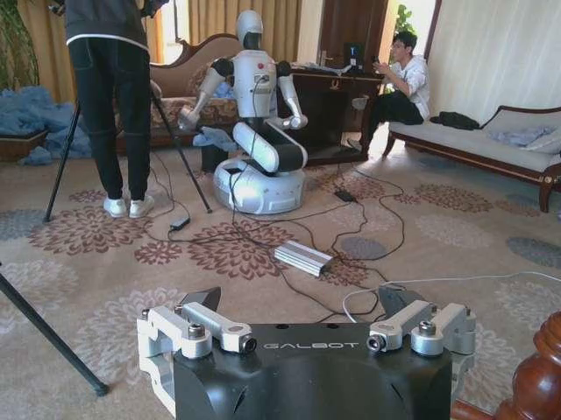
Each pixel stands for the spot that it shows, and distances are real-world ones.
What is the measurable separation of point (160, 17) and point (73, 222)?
9.800 feet

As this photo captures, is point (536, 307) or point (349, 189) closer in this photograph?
point (536, 307)

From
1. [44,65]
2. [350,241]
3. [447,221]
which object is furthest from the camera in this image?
[44,65]

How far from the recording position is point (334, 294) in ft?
4.798

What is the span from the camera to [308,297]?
4.667ft

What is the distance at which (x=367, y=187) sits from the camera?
2734 millimetres

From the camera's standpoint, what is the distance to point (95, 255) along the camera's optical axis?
60.95 inches

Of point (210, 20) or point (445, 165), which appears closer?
point (445, 165)

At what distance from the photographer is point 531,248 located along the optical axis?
6.619ft

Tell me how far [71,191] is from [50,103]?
1.203 m

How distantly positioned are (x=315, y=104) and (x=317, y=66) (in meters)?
0.320

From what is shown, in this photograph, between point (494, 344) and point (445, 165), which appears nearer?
point (494, 344)

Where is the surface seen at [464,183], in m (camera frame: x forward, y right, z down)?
(3.086, 1.629, -0.282)

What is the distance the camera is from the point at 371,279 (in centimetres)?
158.2

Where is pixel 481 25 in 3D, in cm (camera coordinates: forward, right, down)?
(341.8, 198.5, -188.8)

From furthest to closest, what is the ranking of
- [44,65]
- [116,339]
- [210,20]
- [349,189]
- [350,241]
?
[210,20]
[44,65]
[349,189]
[350,241]
[116,339]

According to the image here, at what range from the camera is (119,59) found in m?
1.521

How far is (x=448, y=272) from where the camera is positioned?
5.559ft

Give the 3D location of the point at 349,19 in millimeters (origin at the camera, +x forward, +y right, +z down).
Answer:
(4188, 814, -2384)

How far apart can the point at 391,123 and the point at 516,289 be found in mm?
2320

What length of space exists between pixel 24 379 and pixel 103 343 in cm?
21.1

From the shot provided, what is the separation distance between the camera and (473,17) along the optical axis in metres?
3.468

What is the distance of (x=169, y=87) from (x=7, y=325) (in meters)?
2.915
